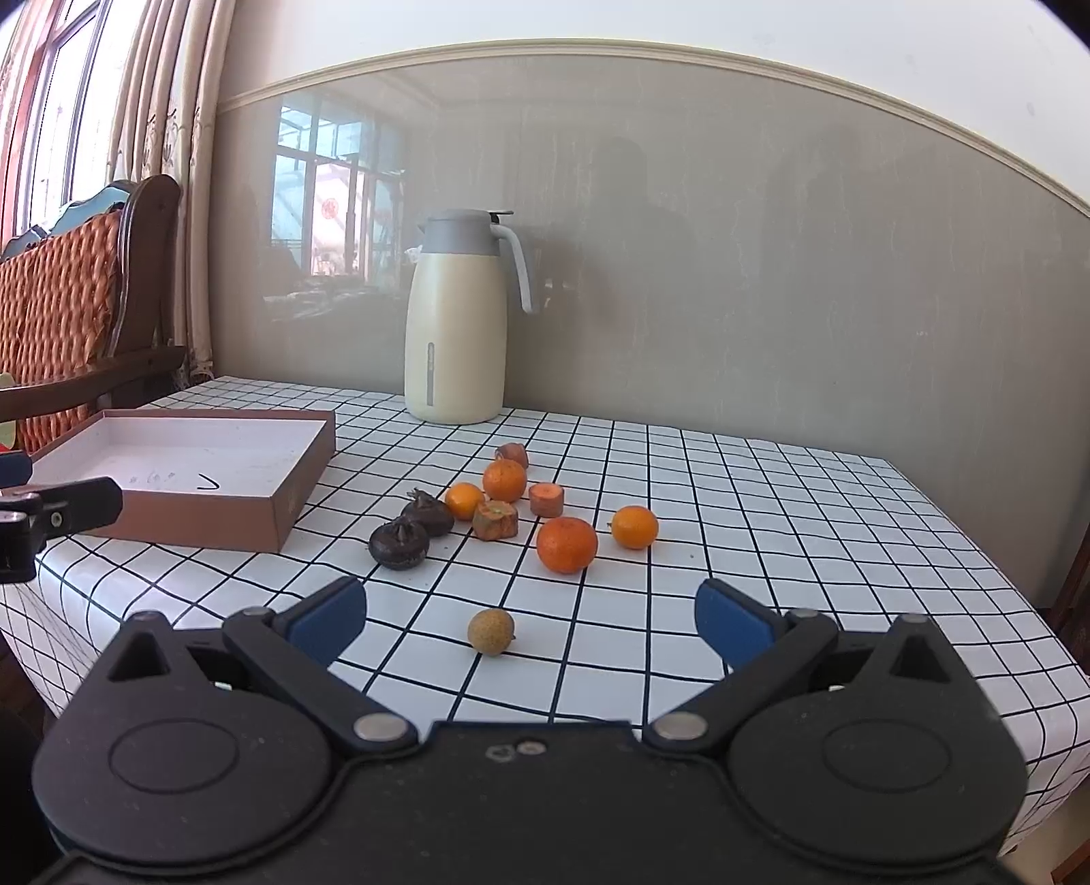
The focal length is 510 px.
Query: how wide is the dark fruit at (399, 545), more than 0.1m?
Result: No.
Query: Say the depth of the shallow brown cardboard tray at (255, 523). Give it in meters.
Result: 0.332m.
